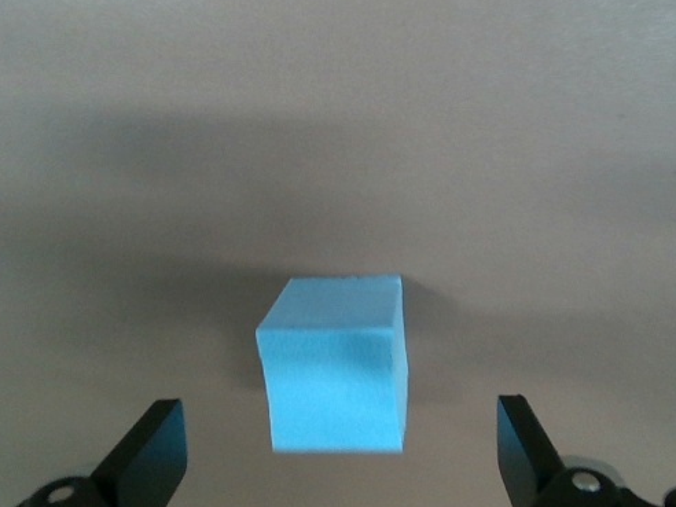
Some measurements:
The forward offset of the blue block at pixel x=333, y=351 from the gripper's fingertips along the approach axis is 0.049 m.
